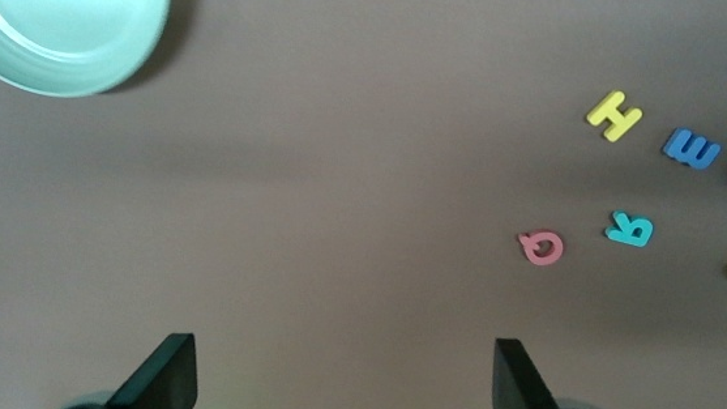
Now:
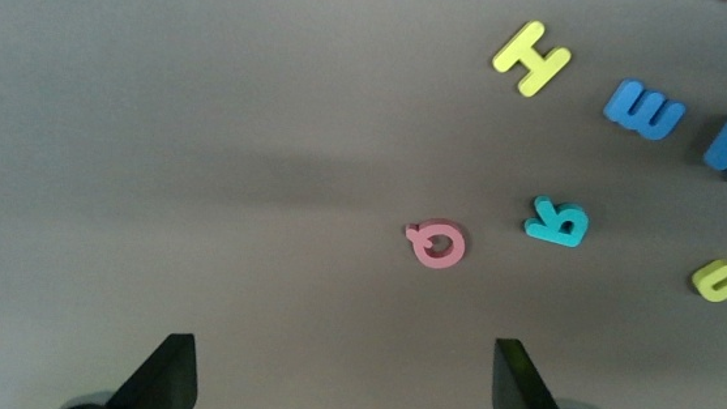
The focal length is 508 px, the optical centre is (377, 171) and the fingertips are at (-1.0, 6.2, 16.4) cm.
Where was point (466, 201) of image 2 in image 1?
[564, 215]
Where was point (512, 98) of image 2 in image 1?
[599, 142]
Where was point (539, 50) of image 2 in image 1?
[620, 110]
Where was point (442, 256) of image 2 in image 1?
[545, 256]
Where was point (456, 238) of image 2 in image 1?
[556, 242]
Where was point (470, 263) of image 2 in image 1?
[566, 260]
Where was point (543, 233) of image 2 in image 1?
[620, 237]
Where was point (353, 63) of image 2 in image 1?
[486, 119]
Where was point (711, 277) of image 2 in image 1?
out of view
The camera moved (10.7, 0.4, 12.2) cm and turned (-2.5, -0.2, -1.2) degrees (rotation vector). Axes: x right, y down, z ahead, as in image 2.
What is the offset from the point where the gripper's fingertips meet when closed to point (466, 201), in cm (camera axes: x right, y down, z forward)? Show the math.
In image 1: (564, 215)
Lens distortion: small
Corrected for the turn = (564, 215) rotated by (2.5, 0.2, 1.2) degrees = (565, 197)
Parallax in x = 565 - 466 = 99 px
Pixels from centre = 565 - 377 = 188 px
Depth = (focal length · move right - pixels from centre · move ahead) / parallax = (508 · 10.7 - 188 · 12.2) / 99 = (5435.6 - 2293.6) / 99 = 3142 / 99 = 31.7 cm
Right of the camera = (x - centre x) · depth / focal length = (466 - 377) · 31.7 / 508 = 5.6 cm
Down from the camera = (y - centre y) · depth / focal length = (201 - 171) · 31.7 / 508 = 1.9 cm
From the fingertips = (right, down, depth) - fingertips = (5.6, 1.9, 31.7) - (-1.0, 6.2, 16.4) = (6.6, -4.3, 15.3) cm
Would closing now pinch that exact spot? no
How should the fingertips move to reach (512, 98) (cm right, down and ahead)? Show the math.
In image 1: (599, 142)
Lens distortion: small
Corrected for the turn = (599, 142) rotated by (2.5, 0.2, 1.2) degrees = (603, 124)
Parallax in x = 603 - 512 = 91 px
Pixels from centre = 603 - 377 = 226 px
Depth = (focal length · move right - pixels from centre · move ahead) / parallax = (508 · 10.7 - 226 · 12.2) / 91 = (5435.6 - 2757.2) / 91 = 2678.4 / 91 = 29.4 cm
Right of the camera = (x - centre x) · depth / focal length = (512 - 377) · 29.4 / 508 = 7.8 cm
Down from the camera = (y - centre y) · depth / focal length = (98 - 171) · 29.4 / 508 = -4.2 cm
From the fingertips = (right, down, depth) - fingertips = (7.8, -4.2, 29.4) - (-1.0, 6.2, 16.4) = (8.8, -10.4, 13.0) cm
Would closing now pinch that exact spot? no
